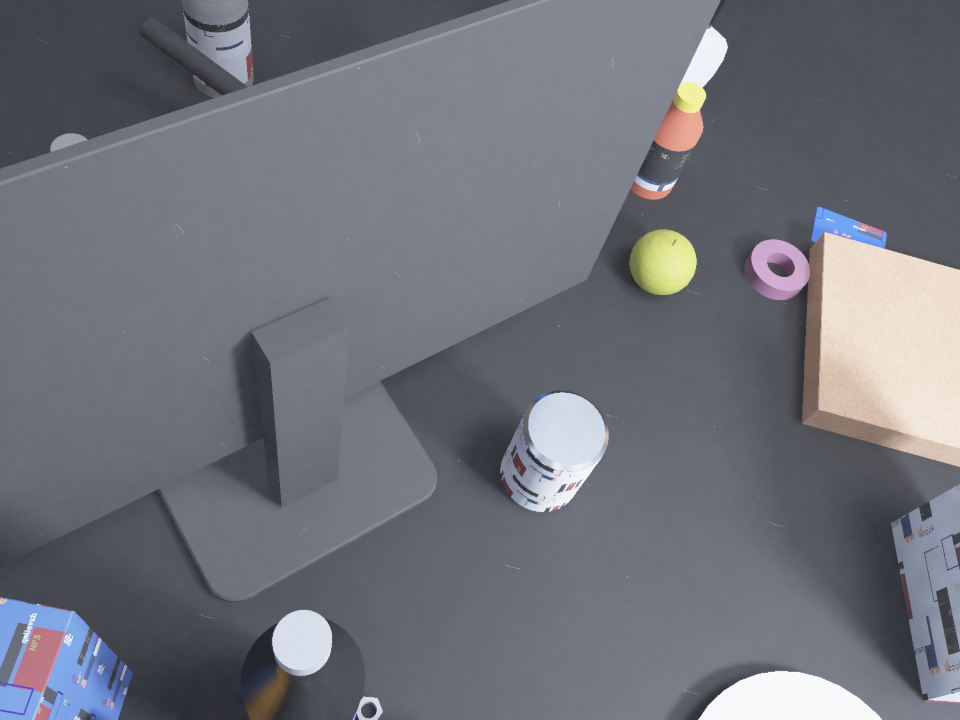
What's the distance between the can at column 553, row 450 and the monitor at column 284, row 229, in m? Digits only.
0.336
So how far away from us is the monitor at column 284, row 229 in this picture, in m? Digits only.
0.505
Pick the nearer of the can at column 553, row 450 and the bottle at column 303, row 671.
bottle
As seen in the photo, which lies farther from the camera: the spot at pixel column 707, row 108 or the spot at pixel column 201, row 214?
spot at pixel column 707, row 108
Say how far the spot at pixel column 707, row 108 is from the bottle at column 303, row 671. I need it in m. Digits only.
0.889
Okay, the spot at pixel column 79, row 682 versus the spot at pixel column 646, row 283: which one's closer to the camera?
spot at pixel column 79, row 682
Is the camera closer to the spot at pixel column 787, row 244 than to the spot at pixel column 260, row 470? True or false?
False
